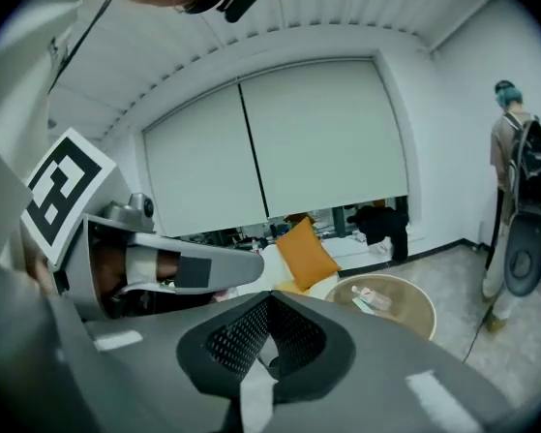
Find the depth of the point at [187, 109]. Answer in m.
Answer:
1.59 metres.
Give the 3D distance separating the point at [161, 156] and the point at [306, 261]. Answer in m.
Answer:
2.38 metres.
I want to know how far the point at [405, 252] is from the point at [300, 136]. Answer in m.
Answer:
1.74 metres.
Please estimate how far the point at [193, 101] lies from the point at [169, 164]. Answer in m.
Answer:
0.92 metres.
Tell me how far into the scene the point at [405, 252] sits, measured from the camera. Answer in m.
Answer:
1.24 metres.
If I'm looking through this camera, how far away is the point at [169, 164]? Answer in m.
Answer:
1.80 metres.
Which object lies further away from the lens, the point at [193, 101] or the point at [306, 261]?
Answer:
The point at [193, 101].
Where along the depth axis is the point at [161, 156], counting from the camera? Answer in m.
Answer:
1.80 metres.
